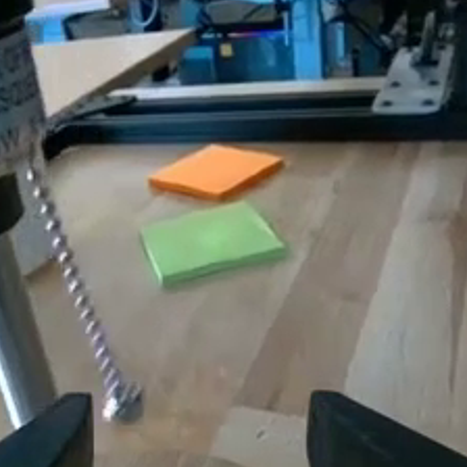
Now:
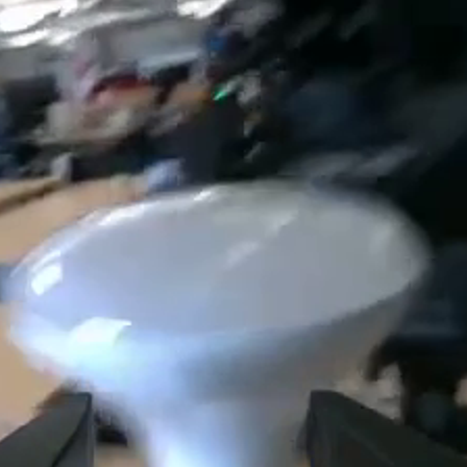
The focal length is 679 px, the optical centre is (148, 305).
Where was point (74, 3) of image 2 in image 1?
out of view
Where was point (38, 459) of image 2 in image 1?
on the gripper
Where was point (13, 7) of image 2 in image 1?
out of view
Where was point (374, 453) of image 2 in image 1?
on the gripper
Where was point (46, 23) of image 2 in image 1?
out of view
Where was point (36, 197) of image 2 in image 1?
out of view
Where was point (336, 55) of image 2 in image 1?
out of view
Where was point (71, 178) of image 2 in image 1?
out of view
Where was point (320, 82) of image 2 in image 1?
out of view
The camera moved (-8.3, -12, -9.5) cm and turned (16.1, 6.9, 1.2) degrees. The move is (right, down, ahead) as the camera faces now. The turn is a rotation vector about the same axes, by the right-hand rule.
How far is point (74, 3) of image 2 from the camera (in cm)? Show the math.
In image 1: out of view, so can't triangulate
Depth ≈ 538.2 cm
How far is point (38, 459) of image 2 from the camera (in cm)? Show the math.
In image 1: it moves with the camera, so can't triangulate
Depth ≈ 7.8 cm
